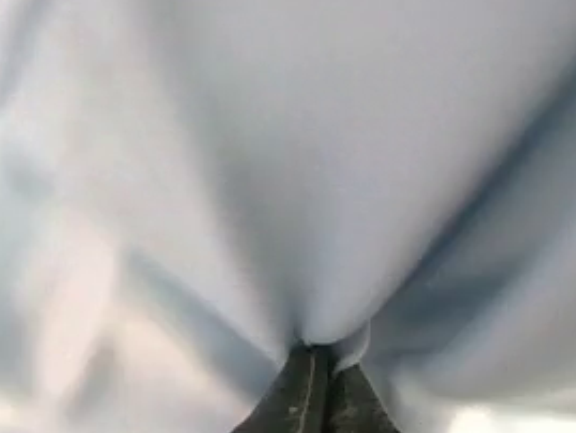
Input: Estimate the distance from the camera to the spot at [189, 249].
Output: 14.9cm
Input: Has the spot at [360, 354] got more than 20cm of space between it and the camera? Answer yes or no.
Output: no
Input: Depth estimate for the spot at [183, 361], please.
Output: 15.8cm
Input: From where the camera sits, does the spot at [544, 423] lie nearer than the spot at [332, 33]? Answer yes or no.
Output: no
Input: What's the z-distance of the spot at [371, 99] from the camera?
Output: 14.0cm
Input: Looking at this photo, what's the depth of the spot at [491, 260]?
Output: 15.5cm
